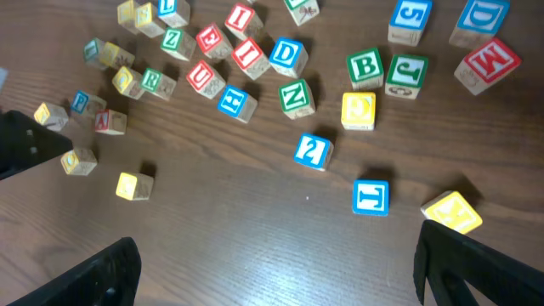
### Should the jaws be shifted right to match up with the yellow cube near (358, 101)?
(1) No
(2) Yes
2

### Robot hand: nearer to the blue-edged cube near (236, 104) or to the blue-faced cube near (371, 190)?
(1) the blue-faced cube
(2) the blue-edged cube
1

### Tool tip moves 30 cm along its heading. Still short of the yellow cube near (358, 101) afterwards?
(1) No
(2) Yes
1

